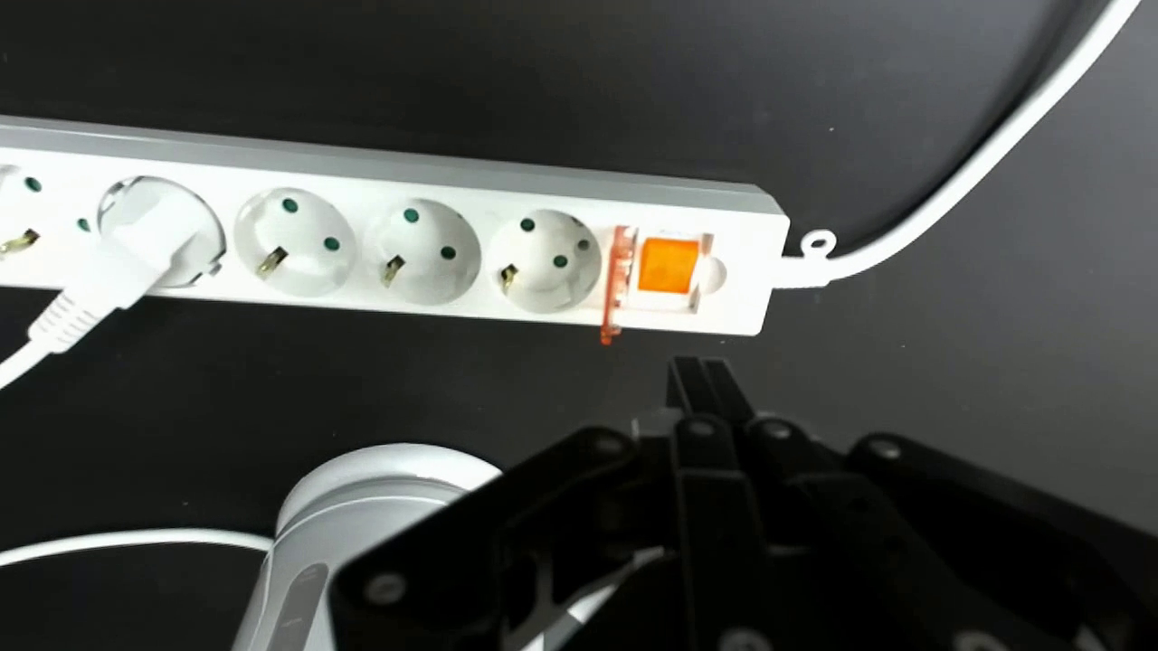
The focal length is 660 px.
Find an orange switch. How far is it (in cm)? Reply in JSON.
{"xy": [669, 256], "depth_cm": 23.5}
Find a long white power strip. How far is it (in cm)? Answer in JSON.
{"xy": [355, 229], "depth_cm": 22.6}
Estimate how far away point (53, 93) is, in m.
0.233
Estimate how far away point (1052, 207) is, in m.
0.278
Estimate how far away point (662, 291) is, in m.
0.243
